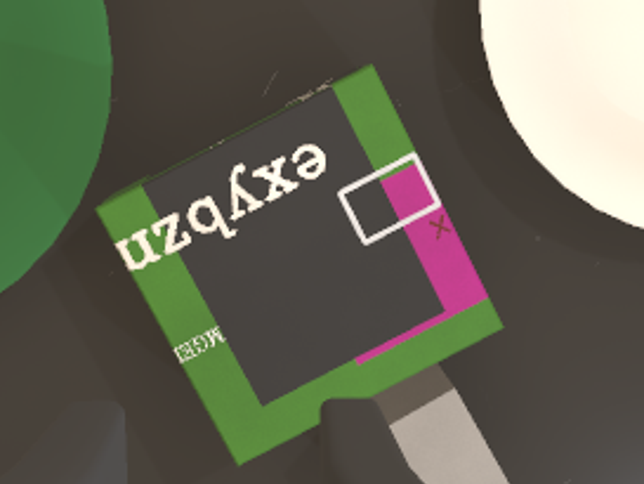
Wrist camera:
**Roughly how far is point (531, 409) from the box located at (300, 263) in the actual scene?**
~12.1 centimetres

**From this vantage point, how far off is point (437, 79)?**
~35.0 centimetres

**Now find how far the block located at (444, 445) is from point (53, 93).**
~17.8 centimetres

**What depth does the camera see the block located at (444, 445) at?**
~33.1 centimetres

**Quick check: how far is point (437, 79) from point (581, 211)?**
~7.3 centimetres

